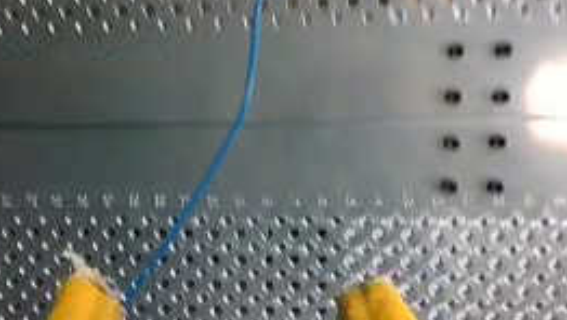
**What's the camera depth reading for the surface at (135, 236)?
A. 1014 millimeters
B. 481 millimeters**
B

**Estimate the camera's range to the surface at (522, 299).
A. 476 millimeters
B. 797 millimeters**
A

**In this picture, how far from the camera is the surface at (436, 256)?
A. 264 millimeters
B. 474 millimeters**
B

